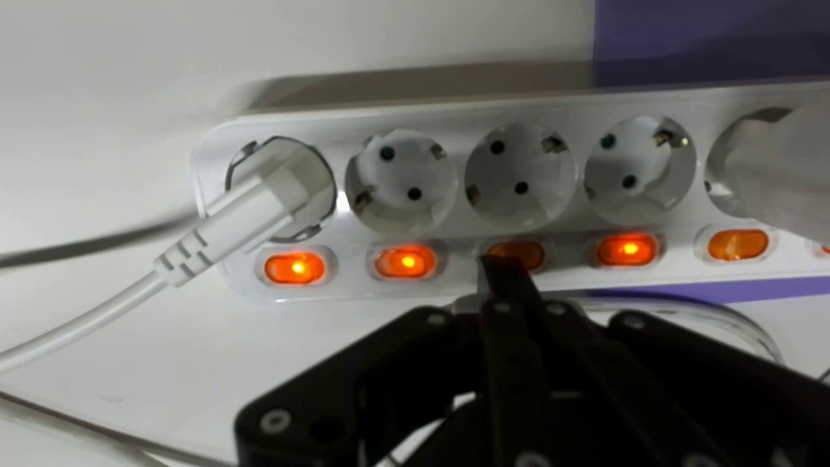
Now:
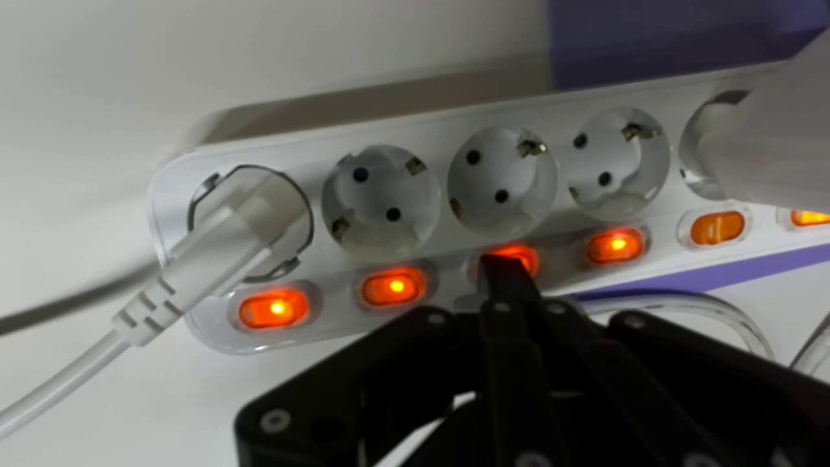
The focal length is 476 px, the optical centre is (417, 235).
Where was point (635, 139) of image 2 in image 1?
[666, 145]
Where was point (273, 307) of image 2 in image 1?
[295, 267]
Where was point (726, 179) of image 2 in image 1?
[748, 199]
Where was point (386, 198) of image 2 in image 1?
[409, 178]
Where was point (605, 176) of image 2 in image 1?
[630, 179]
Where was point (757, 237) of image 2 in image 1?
[780, 259]
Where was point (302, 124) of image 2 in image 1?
[340, 98]
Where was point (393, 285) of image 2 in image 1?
[404, 260]
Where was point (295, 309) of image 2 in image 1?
[313, 271]
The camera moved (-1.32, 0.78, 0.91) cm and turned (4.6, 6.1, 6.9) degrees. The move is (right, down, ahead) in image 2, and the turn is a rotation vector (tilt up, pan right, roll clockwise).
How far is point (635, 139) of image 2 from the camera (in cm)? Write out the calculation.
In image 1: (666, 145)
Lens distortion: small
Corrected for the turn = (666, 145) rotated by (-4.6, -6.1, -6.9) degrees = (592, 163)
Disparity in x = 592 - 635 = -43 px
Pixels from centre = 592 - 417 = 175 px
Depth = (focal length · move right - pixels from centre · move ahead) / disparity = (476 · (-1.32) - 175 · 0.91) / (-43) = (-628.32 - 159.25) / (-43) = -787.57 / (-43) = 18.3 cm
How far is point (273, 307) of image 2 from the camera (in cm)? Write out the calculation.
In image 1: (295, 267)
Lens distortion: small
Corrected for the turn = (295, 267) rotated by (-4.6, -6.1, -6.9) degrees = (245, 326)
Disparity in x = 245 - 273 = -28 px
Pixels from centre = 245 - 417 = -172 px
Depth = (focal length · move right - pixels from centre · move ahead) / disparity = (476 · (-1.32) - (-172) · 0.91) / (-28) = (-628.32 - (-156.52)) / (-28) = -471.8 / (-28) = 16.9 cm
